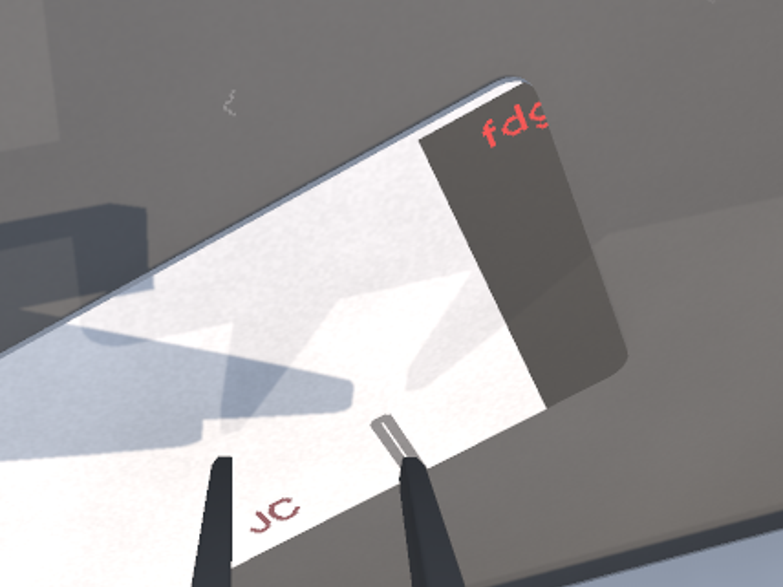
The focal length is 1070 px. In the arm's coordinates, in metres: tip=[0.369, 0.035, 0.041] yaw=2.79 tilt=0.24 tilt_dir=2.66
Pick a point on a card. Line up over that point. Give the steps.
Card: pixel (258, 366)
Spot straight below the gripper: (297, 417)
Offset right in the picture ≈ -0.005 m
Offset up in the picture ≈ 0.010 m
Picture right, in the arm's axes = (cos(yaw), sin(yaw)) = (cos(2.79), sin(2.79)) = (-0.939, 0.344)
Picture up, in the arm's axes = (-sin(yaw), cos(yaw)) = (-0.344, -0.939)
Move = offset right × picture right + offset up × picture up = -0.005 × (-0.939, 0.344) + 0.010 × (-0.344, -0.939) = (0.001, -0.011) m
Target = tip + move = (0.369, 0.035) + (0.001, -0.011) = (0.370, 0.024) m
Length of the move = √(0.001² + (-0.011)²) = 0.011 m
Already lined up (within 0.02 m)? 0.011 < 0.02, so yes
